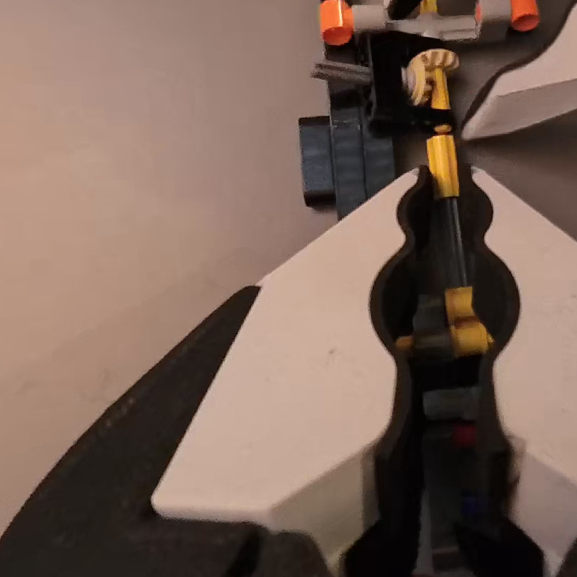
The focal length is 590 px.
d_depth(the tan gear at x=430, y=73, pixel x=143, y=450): 2.4 inches
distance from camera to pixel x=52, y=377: 6.5 inches
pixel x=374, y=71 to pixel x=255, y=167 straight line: 1.6 inches
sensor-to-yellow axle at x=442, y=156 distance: 5.5 inches
